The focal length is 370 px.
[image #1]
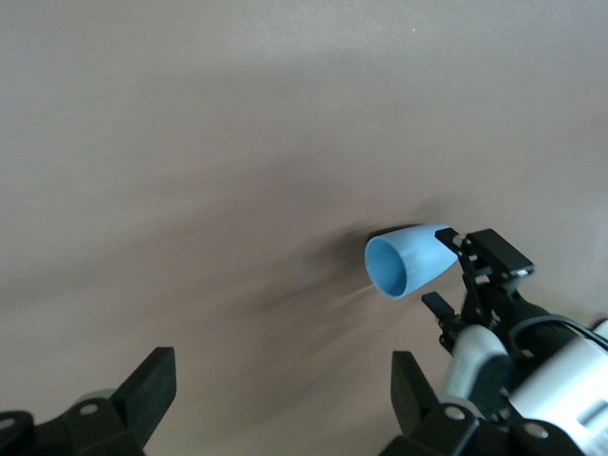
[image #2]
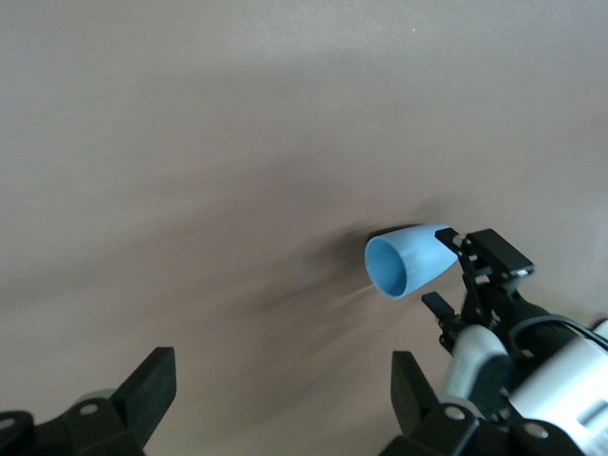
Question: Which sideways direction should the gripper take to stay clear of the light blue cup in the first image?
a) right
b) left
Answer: b)

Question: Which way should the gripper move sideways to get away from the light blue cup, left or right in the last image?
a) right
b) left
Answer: b)

